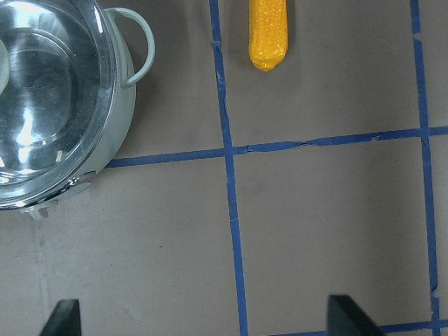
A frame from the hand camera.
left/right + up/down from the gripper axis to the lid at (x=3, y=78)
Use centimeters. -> It's 15.1 centimeters to the left and 11.0 centimeters up.
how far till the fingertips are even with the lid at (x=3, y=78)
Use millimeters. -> Something like 185 millimeters.
